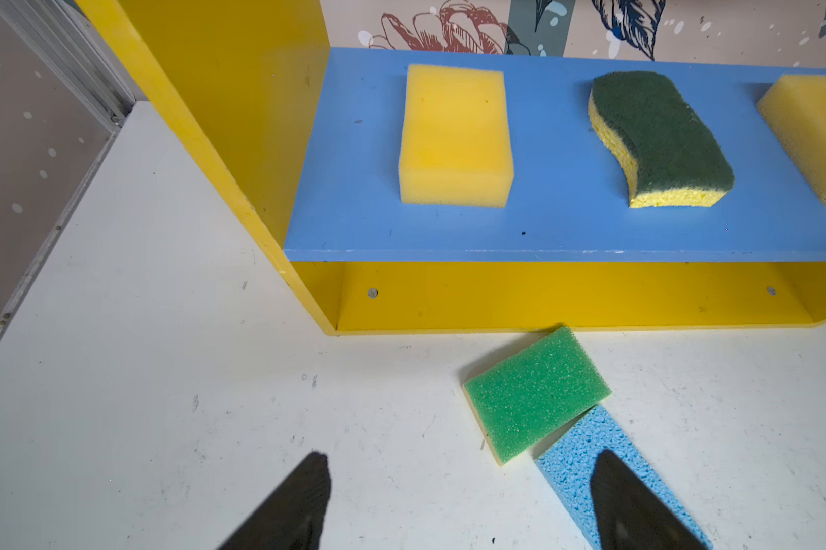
What would you say the width of the shelved yellow sponge at (454, 159) is?
a: 6.8 centimeters
b: 3.2 centimeters
-> a
distance camera the green sponge at (542, 386)
a: 53.3 centimeters
b: 30.2 centimeters
-> b
Let me know the length of the green sponge at (542, 386).
a: 4.6 centimeters
b: 11.4 centimeters
c: 3.0 centimeters
d: 7.3 centimeters
-> b
What distance is the shelved yellow sponge at (454, 159) from the camera at?
a: 10.9 centimeters
b: 21.0 centimeters
-> b
How long do you think the shelved yellow sponge at (454, 159) is?
a: 15.9 centimeters
b: 9.8 centimeters
c: 25.8 centimeters
d: 6.1 centimeters
-> b
From where this photo was taken, how far away is the blue sponge at (566, 464)?
a: 28.0 centimeters
b: 129.7 centimeters
c: 60.3 centimeters
-> a
